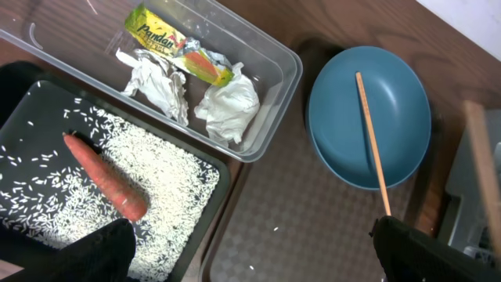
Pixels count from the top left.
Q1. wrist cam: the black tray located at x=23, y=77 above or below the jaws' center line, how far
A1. up: 0.012 meters

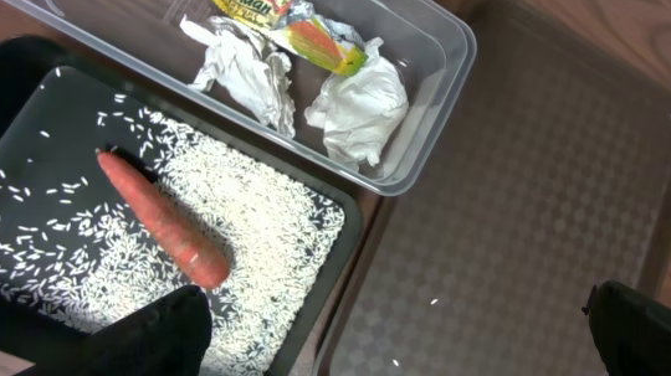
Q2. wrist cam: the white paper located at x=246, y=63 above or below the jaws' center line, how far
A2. up: 0.008 meters

